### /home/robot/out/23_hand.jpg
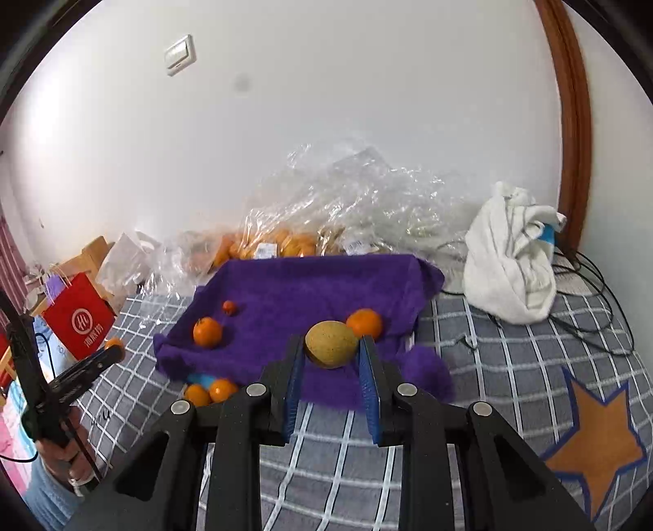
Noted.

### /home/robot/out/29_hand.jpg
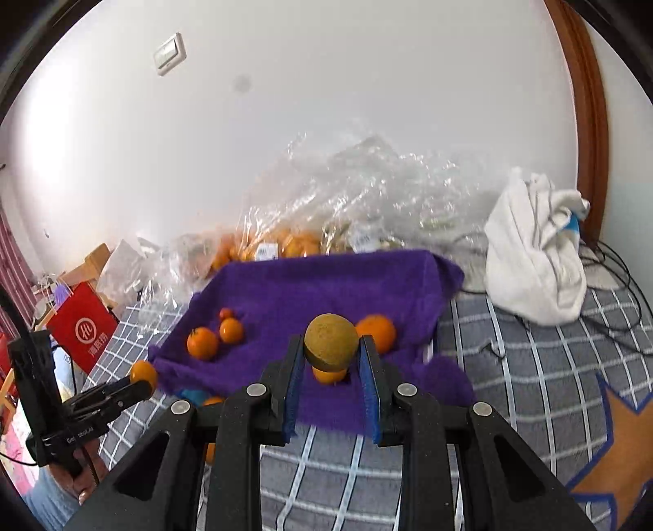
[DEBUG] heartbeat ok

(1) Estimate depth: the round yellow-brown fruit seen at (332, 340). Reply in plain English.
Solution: Relative to the camera, the round yellow-brown fruit seen at (332, 340) sits at a depth of 10.6 cm.
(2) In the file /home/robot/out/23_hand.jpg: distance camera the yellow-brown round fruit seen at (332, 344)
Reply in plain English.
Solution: From where the picture was taken, the yellow-brown round fruit seen at (332, 344) is about 10.6 cm away.
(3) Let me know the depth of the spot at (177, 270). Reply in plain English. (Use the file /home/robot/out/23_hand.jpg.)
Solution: The depth of the spot at (177, 270) is 44.2 cm.
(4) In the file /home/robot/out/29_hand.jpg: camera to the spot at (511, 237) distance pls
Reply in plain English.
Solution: Seen from the camera, the spot at (511, 237) lies at a depth of 21.4 cm.
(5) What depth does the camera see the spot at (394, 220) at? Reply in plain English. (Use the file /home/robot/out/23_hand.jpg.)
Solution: The spot at (394, 220) appears at a camera distance of 40.6 cm.
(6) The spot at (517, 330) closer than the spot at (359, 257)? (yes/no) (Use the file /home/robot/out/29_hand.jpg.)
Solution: Yes.
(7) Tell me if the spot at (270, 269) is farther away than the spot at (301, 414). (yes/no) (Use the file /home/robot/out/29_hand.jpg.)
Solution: Yes.
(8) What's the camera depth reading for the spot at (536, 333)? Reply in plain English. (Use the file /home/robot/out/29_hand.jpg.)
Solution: The distance between the lens and the spot at (536, 333) is 19.0 cm.
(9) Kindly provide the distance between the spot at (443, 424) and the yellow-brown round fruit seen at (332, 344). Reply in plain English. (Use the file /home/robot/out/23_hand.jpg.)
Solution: From the spot at (443, 424) to the yellow-brown round fruit seen at (332, 344) it is 5.9 cm.
